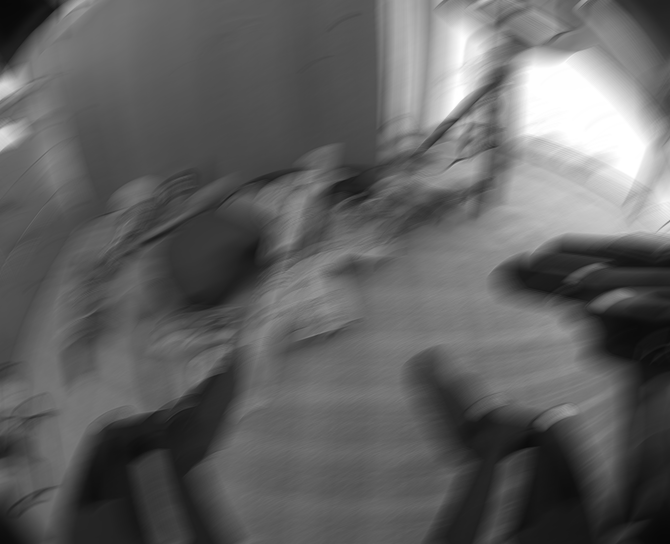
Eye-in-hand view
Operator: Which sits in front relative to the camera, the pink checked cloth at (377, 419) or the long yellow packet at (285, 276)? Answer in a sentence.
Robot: The pink checked cloth sits closer.
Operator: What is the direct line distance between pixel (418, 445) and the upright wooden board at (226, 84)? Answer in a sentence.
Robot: That's roughly 37.0 centimetres.
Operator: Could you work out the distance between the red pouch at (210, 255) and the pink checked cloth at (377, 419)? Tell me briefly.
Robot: Looks like 16.6 centimetres.
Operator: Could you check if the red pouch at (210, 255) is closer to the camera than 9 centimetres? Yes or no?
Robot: No
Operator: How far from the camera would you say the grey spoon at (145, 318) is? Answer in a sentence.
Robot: I'd say 19.0 centimetres.
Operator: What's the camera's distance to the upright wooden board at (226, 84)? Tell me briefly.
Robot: 20.1 centimetres from the camera.
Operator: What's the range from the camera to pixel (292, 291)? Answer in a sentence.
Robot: The depth is 18.5 centimetres.
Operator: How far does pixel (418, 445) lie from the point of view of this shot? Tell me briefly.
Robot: Estimated at 13.5 centimetres.
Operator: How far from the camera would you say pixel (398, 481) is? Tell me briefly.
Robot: About 12.2 centimetres from the camera.
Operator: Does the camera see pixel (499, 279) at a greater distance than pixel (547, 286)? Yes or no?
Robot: Yes
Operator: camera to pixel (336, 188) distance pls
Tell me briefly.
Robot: Estimated at 23.6 centimetres.
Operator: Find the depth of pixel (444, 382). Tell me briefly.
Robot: Roughly 8.4 centimetres from the viewpoint.
